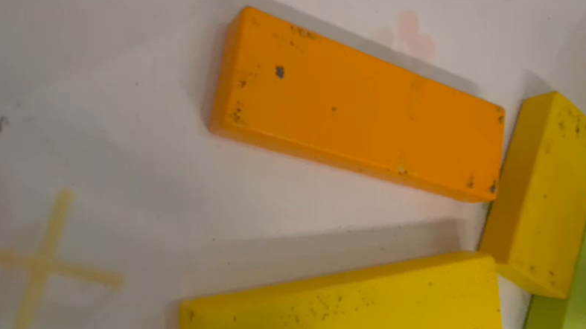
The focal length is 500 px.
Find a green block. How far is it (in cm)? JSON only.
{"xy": [572, 328], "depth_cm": 17.1}
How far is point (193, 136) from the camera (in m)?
0.12
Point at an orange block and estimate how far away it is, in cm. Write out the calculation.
Position in the image: (319, 102)
Endpoints: (346, 168), (376, 59)
Size in the image = sqrt((376 - 346)**2 + (168 - 59)**2) = 113 px
Physical size ~ 2.9 cm
Depth = focal length * physical size / size in the image = 500 * 2.9 / 113 = 12.8 cm
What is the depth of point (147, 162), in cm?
12.0
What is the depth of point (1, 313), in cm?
10.5
